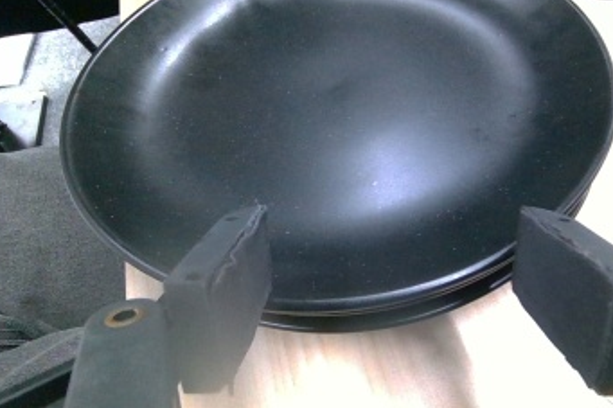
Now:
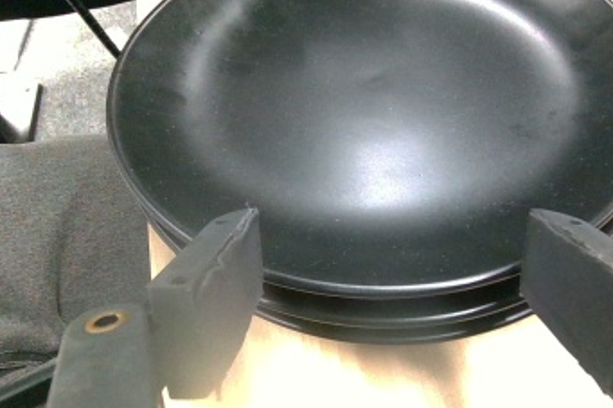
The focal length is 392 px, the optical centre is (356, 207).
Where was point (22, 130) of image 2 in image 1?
[29, 140]
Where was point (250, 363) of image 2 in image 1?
hidden
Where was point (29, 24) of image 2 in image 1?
[34, 38]
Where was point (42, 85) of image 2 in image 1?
[47, 97]
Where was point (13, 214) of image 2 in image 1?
out of view
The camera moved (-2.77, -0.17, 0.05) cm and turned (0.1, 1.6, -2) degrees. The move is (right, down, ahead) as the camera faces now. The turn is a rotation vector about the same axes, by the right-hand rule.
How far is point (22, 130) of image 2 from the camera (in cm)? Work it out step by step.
Same point in image 1: (29, 140)
Lens distortion: small
With the camera's turn undone = (29, 140) rotated by (-0.1, -1.6, 2) degrees = (13, 127)
Disparity in x = 13 - 22 = -9 px, too small to triangulate
Estimated depth ≈ 109.0 cm
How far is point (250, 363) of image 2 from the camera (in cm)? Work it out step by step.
Same point in image 1: hidden, so can't triangulate
Estimated depth ≈ 13.9 cm
